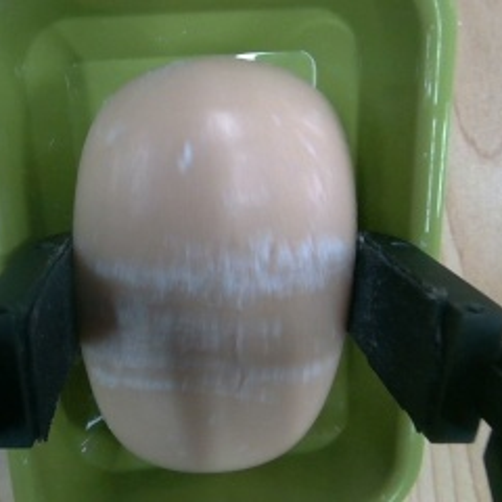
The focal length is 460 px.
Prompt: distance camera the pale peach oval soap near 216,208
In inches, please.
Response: 2.7 in

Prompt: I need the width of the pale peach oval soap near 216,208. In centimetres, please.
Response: 4.8 cm

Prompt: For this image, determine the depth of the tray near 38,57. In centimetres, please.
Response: 10.3 cm

